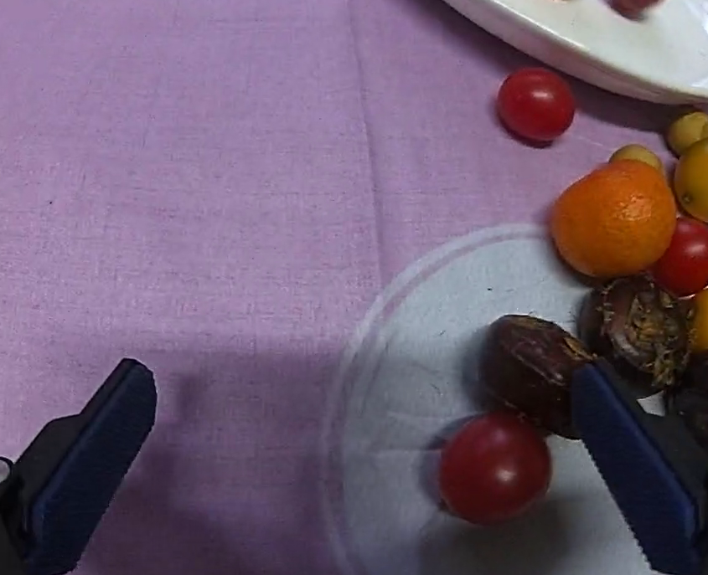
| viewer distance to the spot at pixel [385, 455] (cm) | 13.9 |
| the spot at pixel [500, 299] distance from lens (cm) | 16.2 |
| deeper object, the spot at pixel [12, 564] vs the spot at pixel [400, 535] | spot at pixel [400, 535] |
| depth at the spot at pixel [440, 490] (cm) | 13.6 |
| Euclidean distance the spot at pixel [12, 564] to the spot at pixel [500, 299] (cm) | 14.9 |
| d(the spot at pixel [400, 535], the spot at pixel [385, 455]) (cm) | 2.3 |
